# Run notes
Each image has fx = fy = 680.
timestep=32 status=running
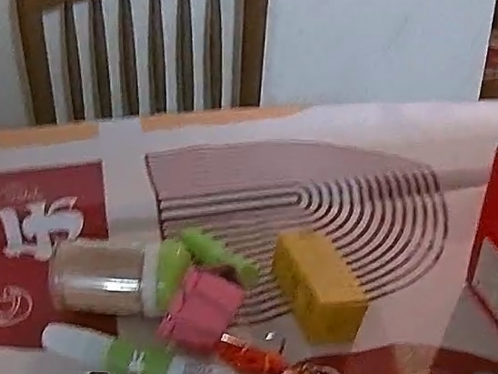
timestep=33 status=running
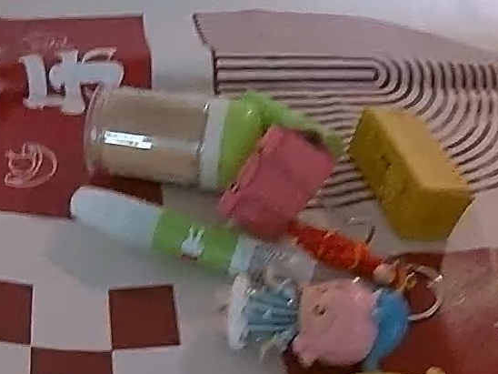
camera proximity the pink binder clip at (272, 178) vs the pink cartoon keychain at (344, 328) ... pink cartoon keychain
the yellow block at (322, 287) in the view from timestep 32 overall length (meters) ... 0.079
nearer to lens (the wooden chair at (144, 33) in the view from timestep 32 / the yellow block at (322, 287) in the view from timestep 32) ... yellow block
